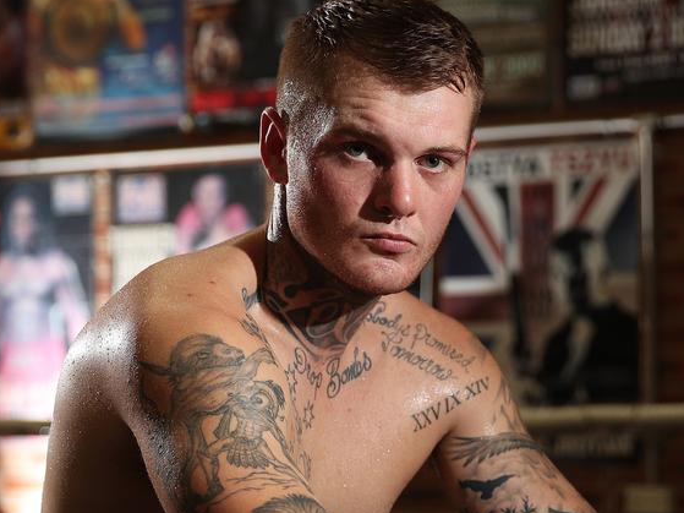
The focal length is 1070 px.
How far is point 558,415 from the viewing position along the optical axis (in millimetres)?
2601

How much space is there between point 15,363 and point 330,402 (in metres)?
3.09

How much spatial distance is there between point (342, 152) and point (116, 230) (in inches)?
118

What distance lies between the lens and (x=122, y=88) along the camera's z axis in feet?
14.0

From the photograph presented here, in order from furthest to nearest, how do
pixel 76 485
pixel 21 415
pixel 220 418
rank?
pixel 21 415 → pixel 76 485 → pixel 220 418

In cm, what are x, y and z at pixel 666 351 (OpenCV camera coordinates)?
(109, 32, 360)

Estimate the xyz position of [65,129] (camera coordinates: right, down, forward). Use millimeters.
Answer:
(-1118, -514, 4314)

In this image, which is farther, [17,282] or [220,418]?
[17,282]

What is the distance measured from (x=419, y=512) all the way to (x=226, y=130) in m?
1.59

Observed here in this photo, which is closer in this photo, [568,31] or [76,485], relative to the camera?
[76,485]

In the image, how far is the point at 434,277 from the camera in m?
3.78

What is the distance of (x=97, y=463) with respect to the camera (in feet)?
4.48

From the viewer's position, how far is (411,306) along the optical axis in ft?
5.67

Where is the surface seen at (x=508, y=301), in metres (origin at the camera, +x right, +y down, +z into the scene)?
(0.58, 0.16, 3.71)

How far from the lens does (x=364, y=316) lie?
1.60 metres

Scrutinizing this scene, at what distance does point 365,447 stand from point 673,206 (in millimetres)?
2387

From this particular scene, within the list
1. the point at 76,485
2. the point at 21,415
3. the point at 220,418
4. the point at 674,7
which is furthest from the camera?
the point at 21,415

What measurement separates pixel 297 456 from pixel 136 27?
317 cm

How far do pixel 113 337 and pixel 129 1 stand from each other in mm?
3243

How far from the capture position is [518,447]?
168 centimetres

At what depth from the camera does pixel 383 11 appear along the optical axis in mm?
1349

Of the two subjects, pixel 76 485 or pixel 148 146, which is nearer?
pixel 76 485

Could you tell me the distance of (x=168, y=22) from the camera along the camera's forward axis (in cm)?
421
